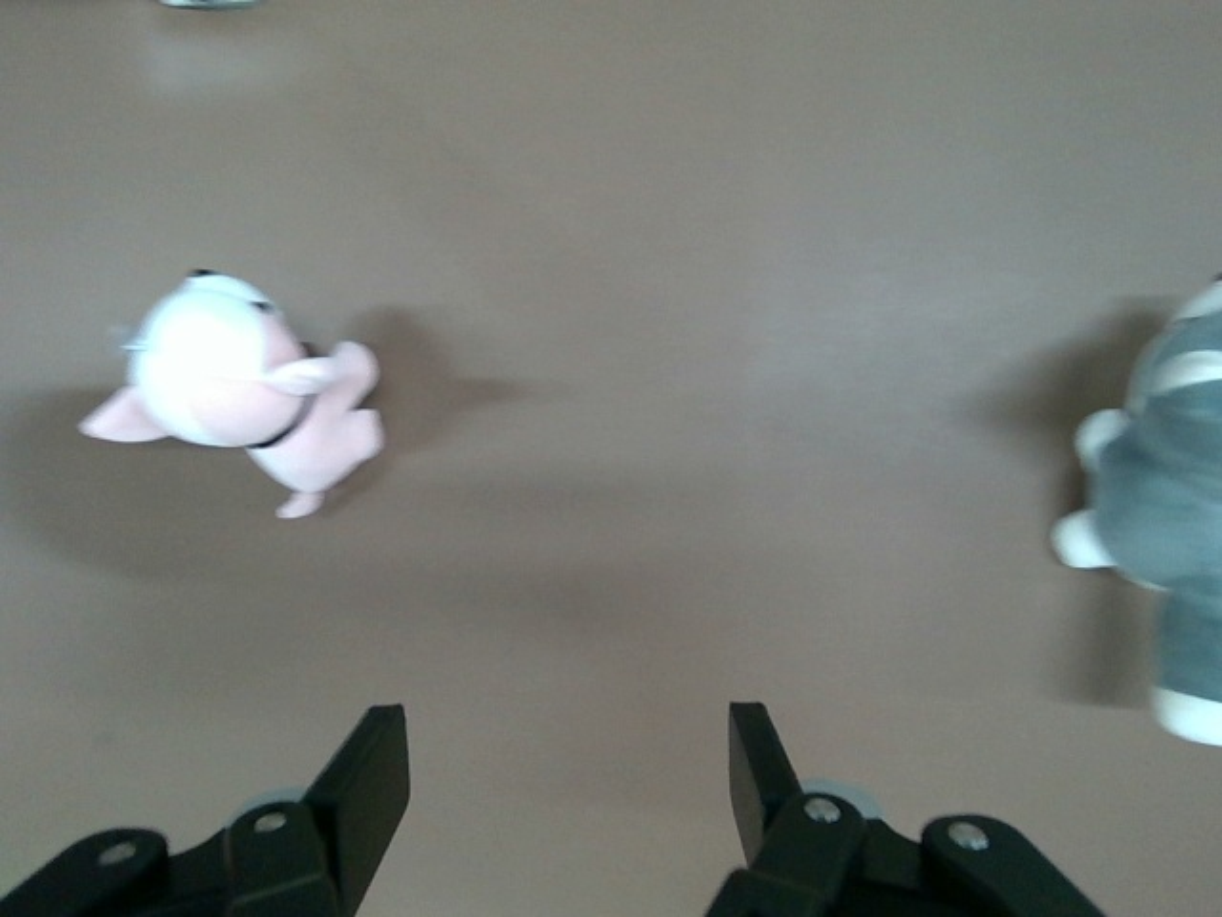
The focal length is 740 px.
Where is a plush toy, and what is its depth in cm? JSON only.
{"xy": [222, 373], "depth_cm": 45.9}
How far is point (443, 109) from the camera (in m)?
0.577
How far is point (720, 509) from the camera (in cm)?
56.6
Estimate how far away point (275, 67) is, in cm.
59.9
